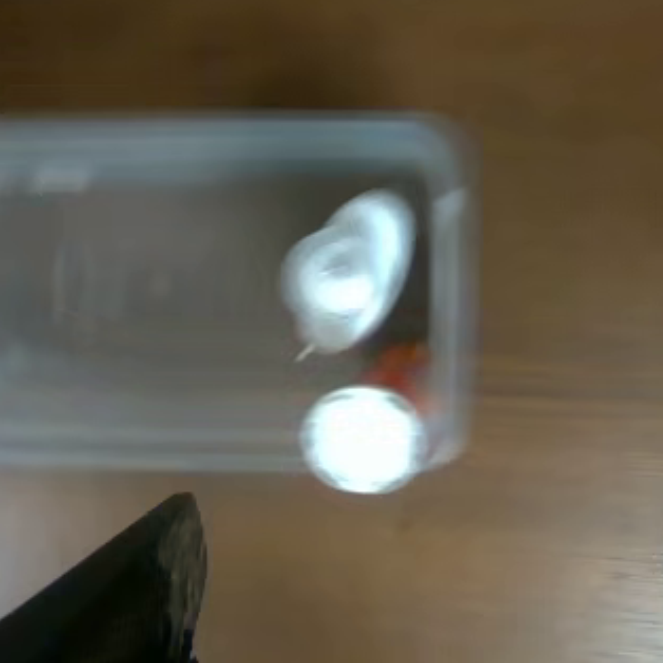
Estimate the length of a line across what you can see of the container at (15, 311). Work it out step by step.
True size ≈ 17.6 cm
Opposite edges: (107, 121), (107, 465)
Size in pixels = 465 − 121 = 344 px
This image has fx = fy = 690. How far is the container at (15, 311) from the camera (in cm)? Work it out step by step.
Depth = focal length × true size ÷ size in pixels = 690 × 17.6 ÷ 344 = 35.3 cm
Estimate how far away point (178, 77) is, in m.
0.332
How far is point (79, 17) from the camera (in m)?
0.334
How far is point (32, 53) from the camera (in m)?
0.337
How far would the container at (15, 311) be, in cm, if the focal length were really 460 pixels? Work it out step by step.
Depth = focal length × true size ÷ size in pixels = 460 × 17.6 ÷ 344 = 23.5 cm
